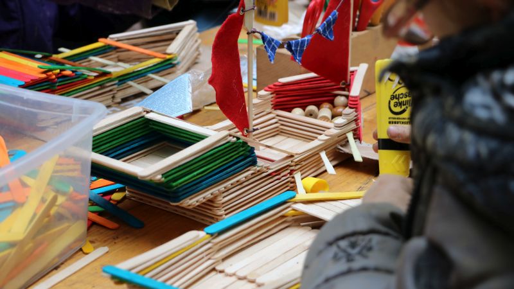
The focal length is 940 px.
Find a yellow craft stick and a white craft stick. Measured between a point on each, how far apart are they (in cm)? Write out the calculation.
Yellow craft stick: pixel (35, 196), depth ≈ 96.4 cm
White craft stick: pixel (162, 249), depth ≈ 91.5 cm
Offset in the image plane ≈ 14.5 cm
Depth offset = 96.4 - 91.5 = 4.9 cm
Total distance = √(offset in the image plane² + depth offset²) = √(14.5² + 4.9²) = 15.3 cm
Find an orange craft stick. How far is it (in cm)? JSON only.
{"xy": [132, 48], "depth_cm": 149.4}
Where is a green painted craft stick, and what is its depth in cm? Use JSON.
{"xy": [72, 68], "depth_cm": 134.4}
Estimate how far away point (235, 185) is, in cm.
106.6
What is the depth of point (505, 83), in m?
0.67
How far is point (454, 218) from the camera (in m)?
0.69
